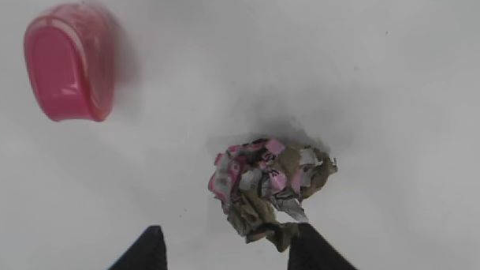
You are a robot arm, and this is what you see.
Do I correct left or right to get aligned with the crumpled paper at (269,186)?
Right
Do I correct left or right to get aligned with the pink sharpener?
Left
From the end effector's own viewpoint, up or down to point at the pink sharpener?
Up
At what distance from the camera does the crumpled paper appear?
Approx. 0.157 m
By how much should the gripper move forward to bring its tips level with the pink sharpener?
Approx. 0.022 m
